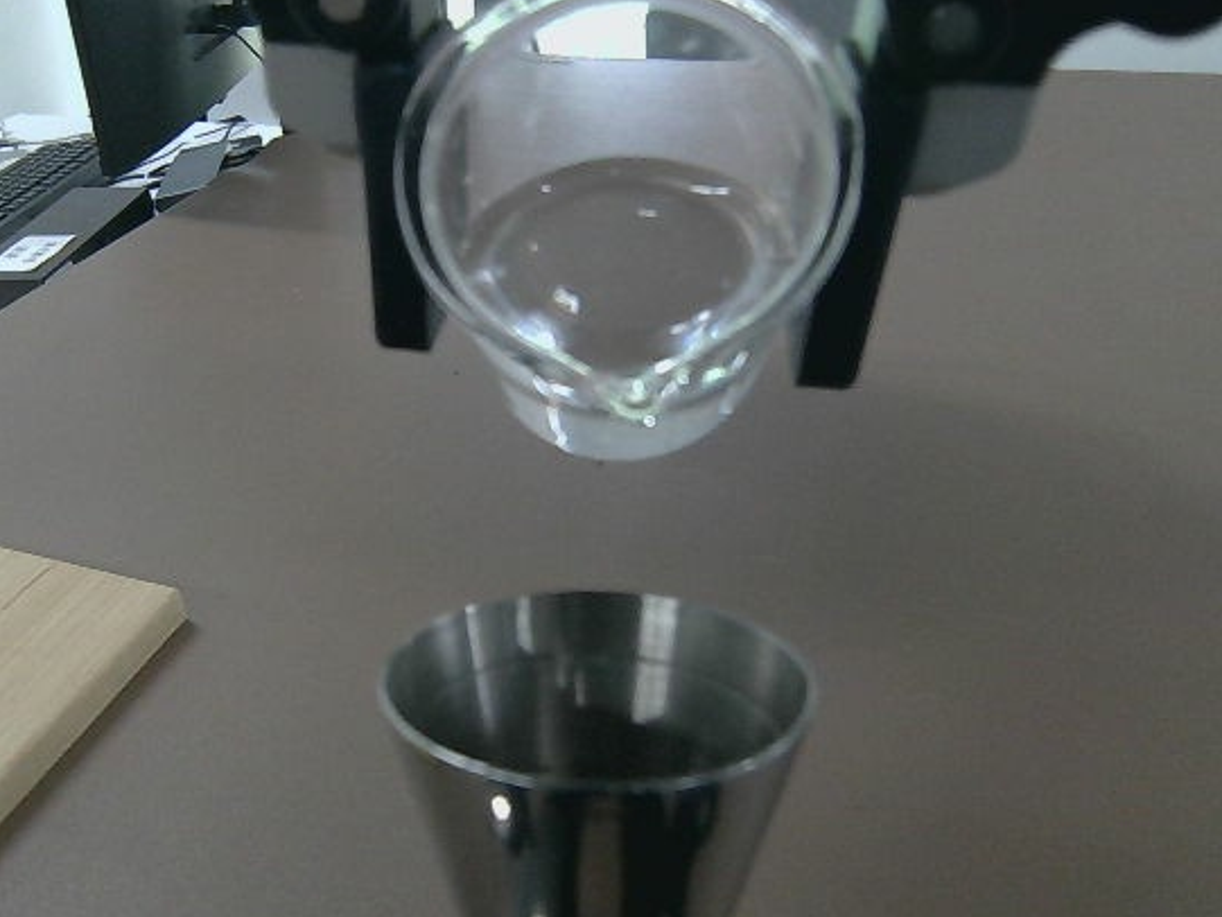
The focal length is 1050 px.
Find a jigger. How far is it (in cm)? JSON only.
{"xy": [599, 741], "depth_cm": 14.7}
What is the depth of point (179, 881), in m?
0.339
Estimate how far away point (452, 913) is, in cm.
32.5
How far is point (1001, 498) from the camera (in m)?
0.487
